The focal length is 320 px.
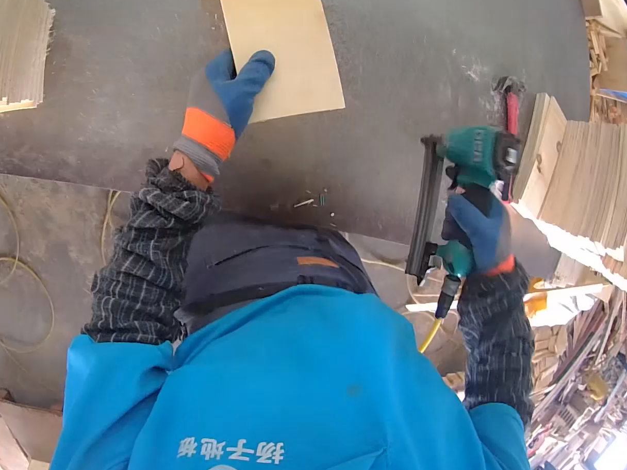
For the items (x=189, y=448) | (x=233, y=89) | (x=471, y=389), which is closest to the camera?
(x=189, y=448)

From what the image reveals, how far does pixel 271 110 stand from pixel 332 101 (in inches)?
2.83

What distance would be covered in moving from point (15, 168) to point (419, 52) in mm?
854

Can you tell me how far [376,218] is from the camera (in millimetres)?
649

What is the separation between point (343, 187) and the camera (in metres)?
0.598

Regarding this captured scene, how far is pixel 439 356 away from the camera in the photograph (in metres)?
2.022

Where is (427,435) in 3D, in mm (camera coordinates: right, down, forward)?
(104, 167, 219)

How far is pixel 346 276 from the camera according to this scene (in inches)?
17.10

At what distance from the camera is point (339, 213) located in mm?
615

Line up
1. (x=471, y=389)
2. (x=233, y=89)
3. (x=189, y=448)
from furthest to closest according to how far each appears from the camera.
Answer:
(x=471, y=389) > (x=233, y=89) > (x=189, y=448)

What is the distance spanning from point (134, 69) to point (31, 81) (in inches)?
7.34

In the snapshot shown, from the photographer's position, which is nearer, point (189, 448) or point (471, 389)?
point (189, 448)

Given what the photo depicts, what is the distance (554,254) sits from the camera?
91.4 cm

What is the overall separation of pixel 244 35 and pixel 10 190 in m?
1.488

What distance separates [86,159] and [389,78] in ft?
1.931

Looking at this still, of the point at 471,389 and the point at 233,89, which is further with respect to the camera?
the point at 471,389

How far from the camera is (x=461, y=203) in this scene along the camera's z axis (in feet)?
1.215

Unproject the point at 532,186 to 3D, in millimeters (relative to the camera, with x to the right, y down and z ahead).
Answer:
(604, -133, 706)

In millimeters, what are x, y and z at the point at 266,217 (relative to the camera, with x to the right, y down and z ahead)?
(-88, -34, 590)

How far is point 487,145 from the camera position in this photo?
12.86 inches

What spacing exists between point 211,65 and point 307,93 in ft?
0.369

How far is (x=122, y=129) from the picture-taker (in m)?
0.446
